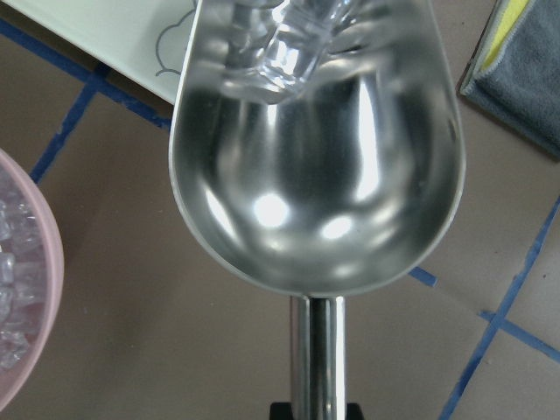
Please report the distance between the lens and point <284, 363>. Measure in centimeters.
Around 33.5 centimeters.
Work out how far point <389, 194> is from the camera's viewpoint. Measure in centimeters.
Around 13.9 centimeters.
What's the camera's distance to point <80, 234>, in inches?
Around 12.0 inches.
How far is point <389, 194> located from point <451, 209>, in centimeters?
Around 2.2 centimeters.
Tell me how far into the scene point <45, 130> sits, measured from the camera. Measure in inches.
Around 11.8 inches.
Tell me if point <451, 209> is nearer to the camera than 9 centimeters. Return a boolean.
False
